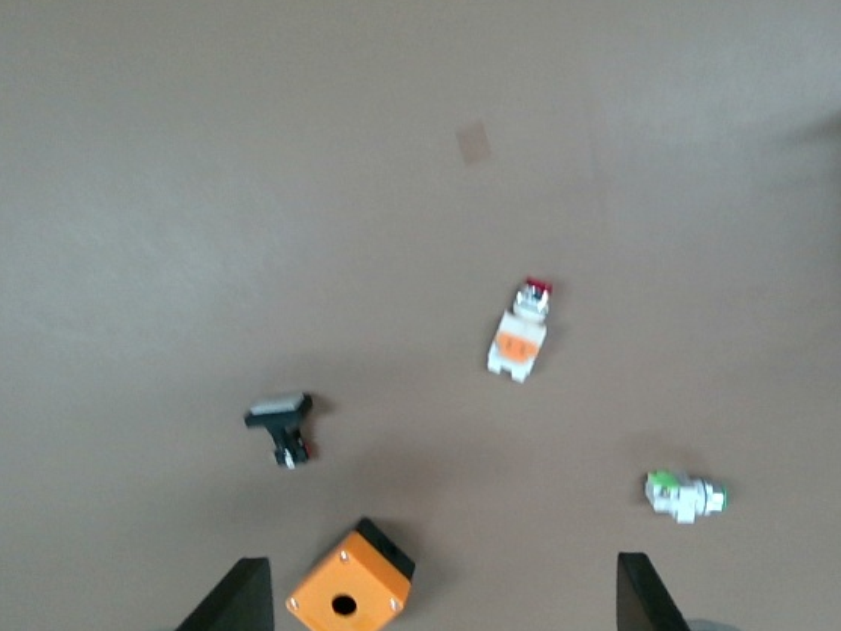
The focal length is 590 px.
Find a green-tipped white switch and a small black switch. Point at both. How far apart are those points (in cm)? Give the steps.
Green-tipped white switch: at (686, 494), depth ≈ 48.7 cm
Small black switch: at (280, 429), depth ≈ 49.9 cm
Offset in the image plane ≈ 34.7 cm
Depth offset = 49.9 - 48.7 = 1.2 cm
Distance = √(offset in the image plane² + depth offset²) = √(34.7² + 1.2²) = 34.7 cm
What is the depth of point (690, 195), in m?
0.471
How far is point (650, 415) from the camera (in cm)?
50.8
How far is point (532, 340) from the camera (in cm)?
47.7
